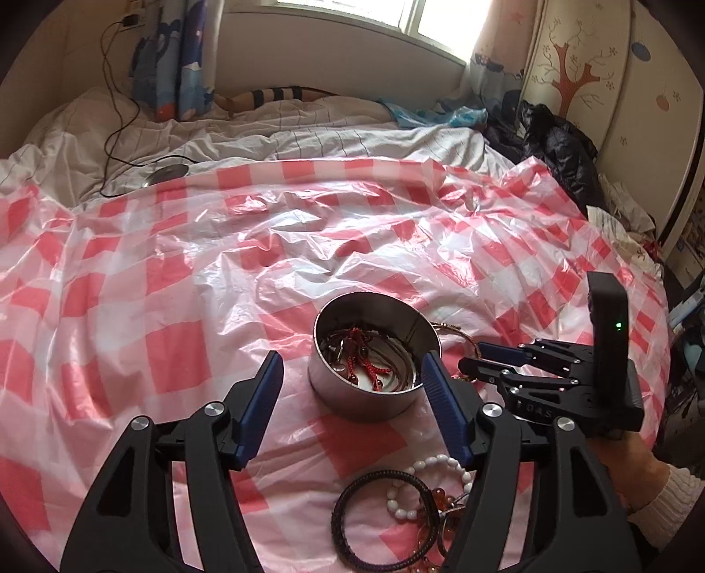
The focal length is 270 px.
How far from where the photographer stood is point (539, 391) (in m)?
0.148

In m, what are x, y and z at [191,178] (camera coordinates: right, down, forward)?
(-0.268, -0.184, 0.377)

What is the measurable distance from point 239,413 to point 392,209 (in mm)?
421

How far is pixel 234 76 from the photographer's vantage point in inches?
25.37

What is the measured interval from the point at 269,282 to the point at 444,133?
2.747 feet

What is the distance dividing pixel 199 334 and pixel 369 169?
414 millimetres

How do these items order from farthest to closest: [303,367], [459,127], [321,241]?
1. [459,127]
2. [321,241]
3. [303,367]

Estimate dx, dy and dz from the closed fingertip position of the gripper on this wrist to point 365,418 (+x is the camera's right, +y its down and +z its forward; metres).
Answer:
(0.012, 0.064, 0.056)

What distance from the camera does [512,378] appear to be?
17.2 cm

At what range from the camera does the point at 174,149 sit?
18.36 inches

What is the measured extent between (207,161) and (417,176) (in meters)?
0.452

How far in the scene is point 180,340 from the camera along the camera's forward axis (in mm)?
187

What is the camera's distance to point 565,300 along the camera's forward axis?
0.353 m

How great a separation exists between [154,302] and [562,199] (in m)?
0.928

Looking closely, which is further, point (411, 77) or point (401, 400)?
point (411, 77)

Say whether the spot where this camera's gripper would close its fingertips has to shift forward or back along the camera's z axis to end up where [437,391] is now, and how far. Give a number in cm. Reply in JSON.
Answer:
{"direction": "back", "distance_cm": 3.0}

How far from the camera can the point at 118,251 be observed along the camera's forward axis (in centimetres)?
24.7

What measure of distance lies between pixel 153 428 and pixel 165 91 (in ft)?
2.602

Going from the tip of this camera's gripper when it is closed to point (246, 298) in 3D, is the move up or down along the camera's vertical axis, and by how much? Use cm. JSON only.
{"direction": "up", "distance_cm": 2.4}

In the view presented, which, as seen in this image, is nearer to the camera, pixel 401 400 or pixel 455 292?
pixel 401 400

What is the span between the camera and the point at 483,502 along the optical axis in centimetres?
4.1

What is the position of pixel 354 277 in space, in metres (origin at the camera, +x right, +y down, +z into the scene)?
(0.004, -0.011, 0.310)

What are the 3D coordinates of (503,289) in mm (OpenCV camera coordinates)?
(203, 3, 319)

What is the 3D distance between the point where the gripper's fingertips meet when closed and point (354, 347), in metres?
0.092

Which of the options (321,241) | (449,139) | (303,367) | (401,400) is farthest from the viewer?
(449,139)

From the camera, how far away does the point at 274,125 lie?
0.621 meters

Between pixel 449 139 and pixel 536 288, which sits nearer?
pixel 536 288
